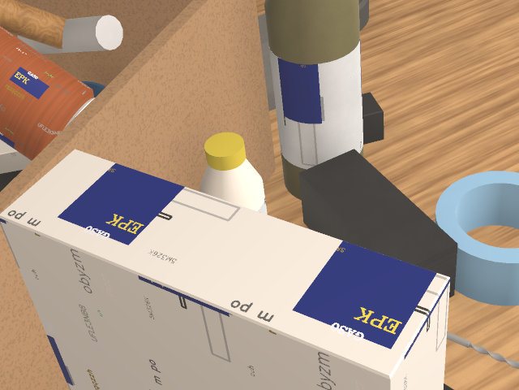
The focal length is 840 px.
the hammer seen at x=59, y=29 vs the spot at pixel x=2, y=386 nearer camera: spot at pixel x=2, y=386
the block seen at x=373, y=214 vs the spot at pixel x=259, y=6 nearer camera: block seen at x=373, y=214
the spot at pixel x=456, y=209 vs the jar seen at x=35, y=97 nearer camera: jar seen at x=35, y=97
the spot at pixel x=507, y=282 vs the spot at pixel x=112, y=58 nearer camera: spot at pixel x=507, y=282
